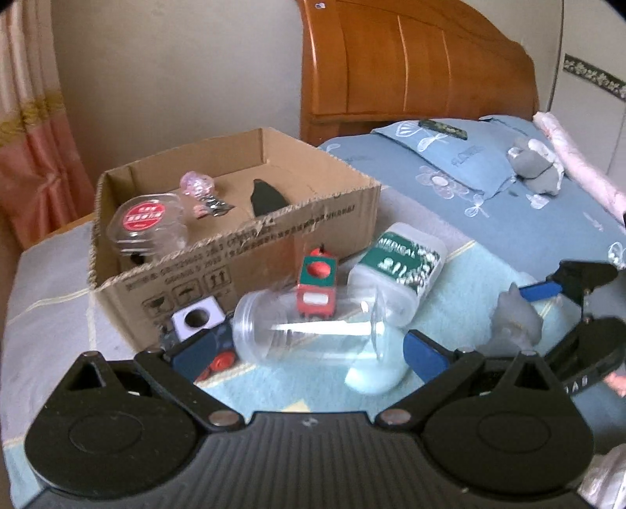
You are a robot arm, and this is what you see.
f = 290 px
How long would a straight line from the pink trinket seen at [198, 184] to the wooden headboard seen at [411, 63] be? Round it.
In the real scene, the pink trinket seen at [198, 184] and the wooden headboard seen at [411, 63] are separated by 93 cm, point to point.
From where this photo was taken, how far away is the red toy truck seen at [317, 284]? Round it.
From the viewpoint of this photo, the red toy truck seen at [317, 284] is 20 cm away.
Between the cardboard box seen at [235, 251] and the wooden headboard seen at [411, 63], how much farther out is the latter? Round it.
Along the optical axis, the wooden headboard seen at [411, 63] is offset behind the cardboard box seen at [235, 251] by 61 cm.
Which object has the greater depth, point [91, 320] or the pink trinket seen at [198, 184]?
When point [91, 320] and the pink trinket seen at [198, 184] are compared by camera distance, the farther is the pink trinket seen at [198, 184].
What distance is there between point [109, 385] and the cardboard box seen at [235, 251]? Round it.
Measured point to point, point [109, 385] and the cardboard box seen at [235, 251] are 14 cm apart.
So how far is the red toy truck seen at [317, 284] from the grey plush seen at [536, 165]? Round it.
Measured point to point, the red toy truck seen at [317, 284] and the grey plush seen at [536, 165] are 86 cm apart.
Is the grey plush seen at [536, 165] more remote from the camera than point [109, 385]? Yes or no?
yes
